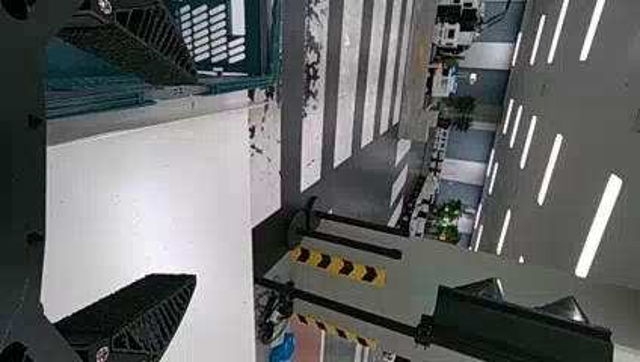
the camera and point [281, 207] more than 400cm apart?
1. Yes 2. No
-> 2.
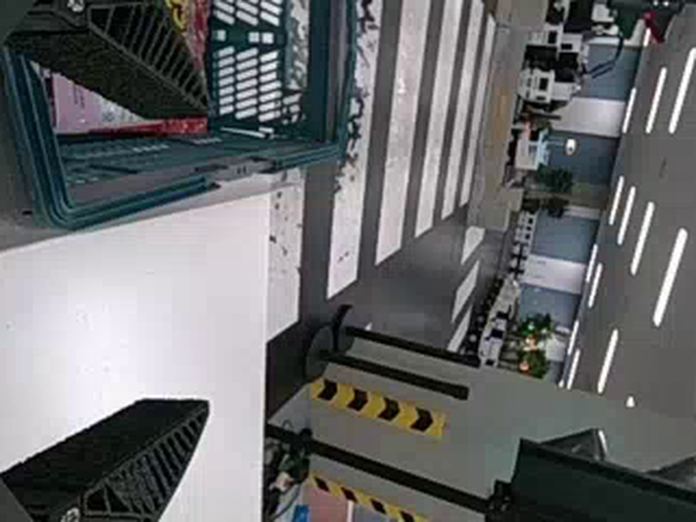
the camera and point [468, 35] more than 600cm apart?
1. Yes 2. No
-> 2.
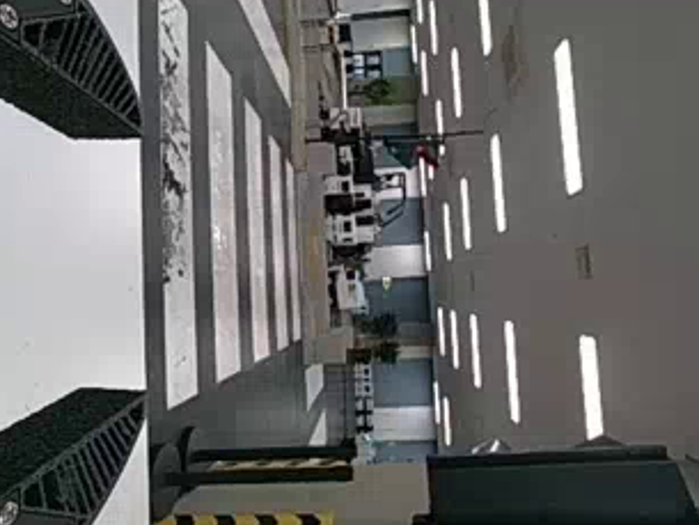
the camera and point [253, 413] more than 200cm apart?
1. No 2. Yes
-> 2.
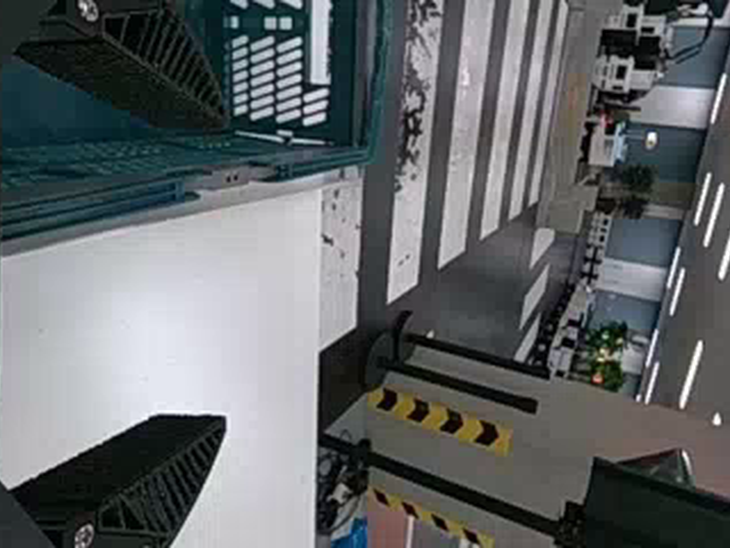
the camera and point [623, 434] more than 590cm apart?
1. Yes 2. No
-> 2.
